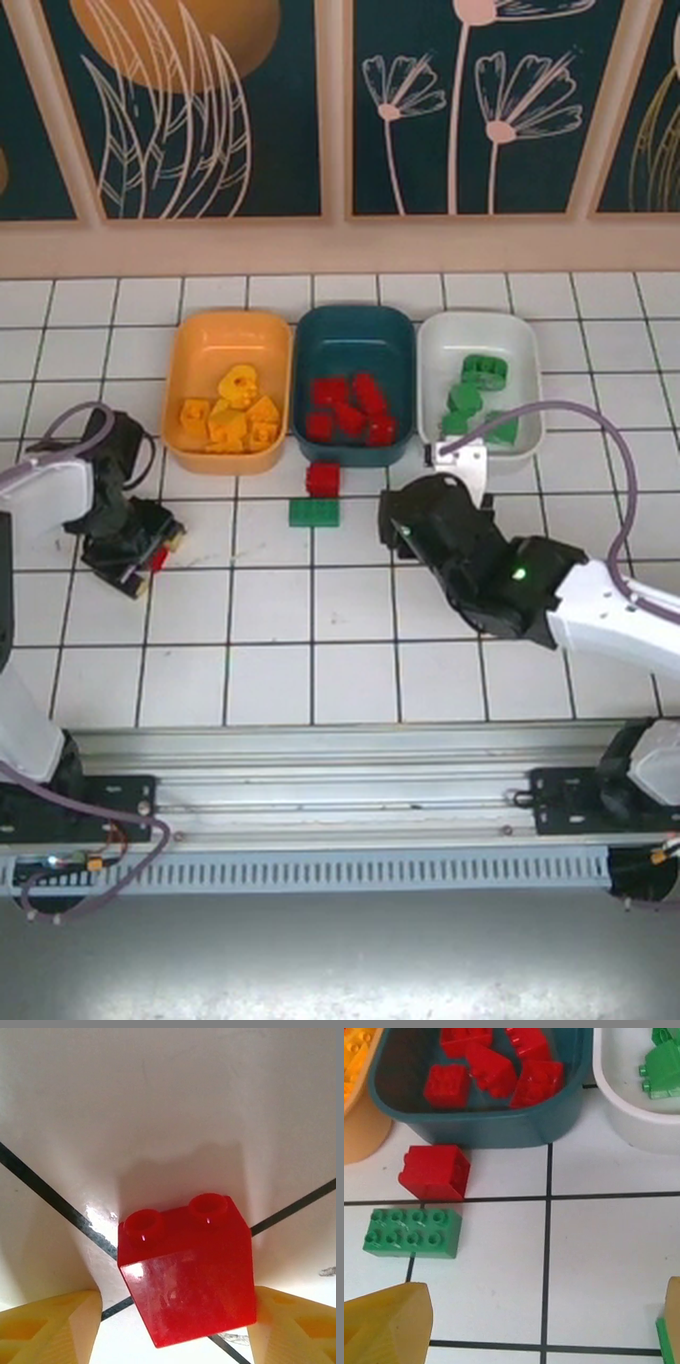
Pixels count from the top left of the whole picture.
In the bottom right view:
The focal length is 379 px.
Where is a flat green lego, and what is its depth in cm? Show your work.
Location: (413, 1232)
Endpoints: (367, 1230), (458, 1234)
Size in pixels = sqrt((458 - 367)**2 + (1234 - 1230)**2) = 91 px
Real size ~ 6.6 cm
Depth = focal length * real size / size in pixels = 379 * 6.6 / 91 = 27.5 cm
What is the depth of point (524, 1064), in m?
0.318
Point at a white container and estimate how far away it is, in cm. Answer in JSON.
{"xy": [634, 1120], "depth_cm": 23.2}
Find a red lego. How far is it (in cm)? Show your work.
Location: (435, 1172)
Endpoints: (400, 1173), (468, 1173)
Size in pixels = 468 - 400 = 68 px
Real size ~ 5.0 cm
Depth = focal length * real size / size in pixels = 379 * 5.0 / 68 = 27.9 cm
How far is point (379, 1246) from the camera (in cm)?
26.3
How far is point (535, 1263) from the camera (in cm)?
25.7
